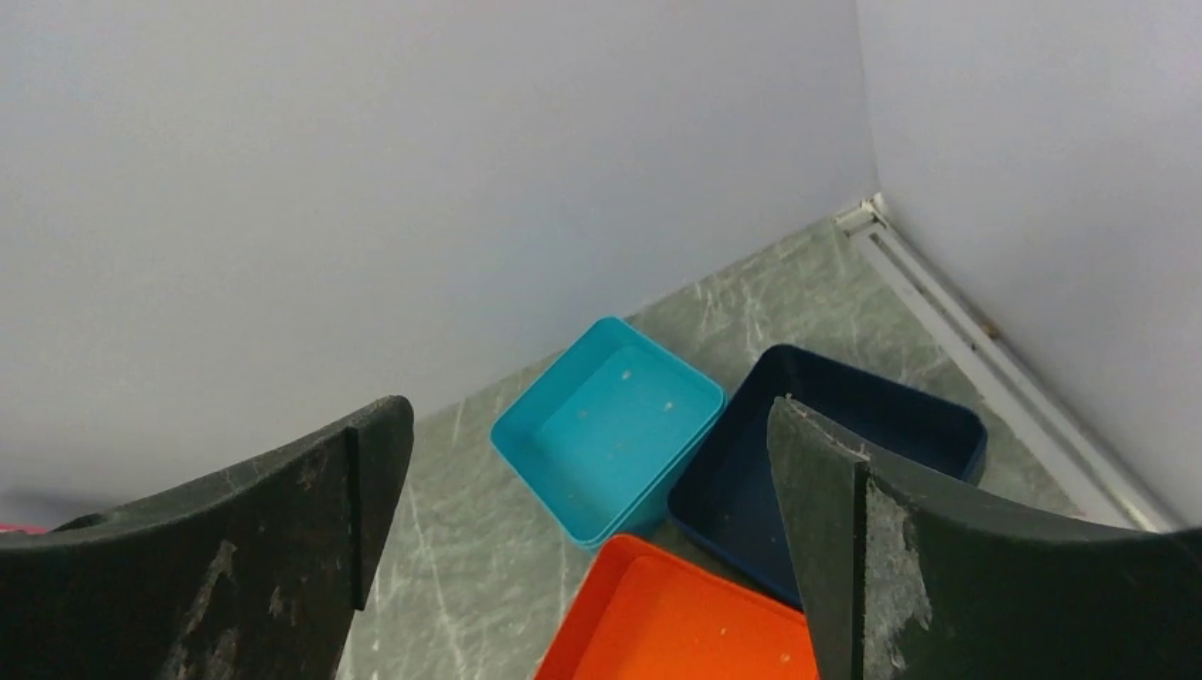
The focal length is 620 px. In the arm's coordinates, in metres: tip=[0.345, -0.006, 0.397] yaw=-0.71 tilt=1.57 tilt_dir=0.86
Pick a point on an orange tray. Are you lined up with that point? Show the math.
Orange tray: at (661, 624)
Spot straight below the gripper: below the picture
Offset right in the picture ≈ -0.119 m
Offset up in the picture ≈ 0.060 m
Picture right, in the arm's axes = (cos(yaw), sin(yaw)) = (cos(-0.71), sin(-0.71)) = (0.758, -0.652)
Picture up, in the arm's axes = (-sin(yaw), cos(yaw)) = (0.652, 0.758)
Move = offset right · picture right + offset up · picture up = -0.119 · (0.758, -0.652) + 0.060 · (0.652, 0.758) = (-0.051, 0.123) m
Goal = tip + move = (0.345, -0.006) + (-0.051, 0.123) = (0.294, 0.117) m
Length of the move = √((-0.051)² + 0.123²) = 0.133 m
Lined up (within 0.02 m)? 0.133 ≥ 0.02, so no
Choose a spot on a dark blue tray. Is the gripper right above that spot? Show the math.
Dark blue tray: at (723, 510)
Spot straight below the gripper: below the picture
Offset right in the picture ≈ -0.057 m
Offset up in the picture ≈ 0.146 m
Picture right, in the arm's axes = (cos(yaw), sin(yaw)) = (cos(-0.71), sin(-0.71)) = (0.758, -0.652)
Picture up, in the arm's axes = (-sin(yaw), cos(yaw)) = (0.652, 0.758)
Move = offset right · picture right + offset up · picture up = -0.057 · (0.758, -0.652) + 0.146 · (0.652, 0.758) = (0.052, 0.148) m
Goal = tip + move = (0.345, -0.006) + (0.052, 0.148) = (0.397, 0.142) m
Length of the move = √(0.052² + 0.148²) = 0.157 m
Lined up (within 0.02 m)? 0.157 ≥ 0.02, so no
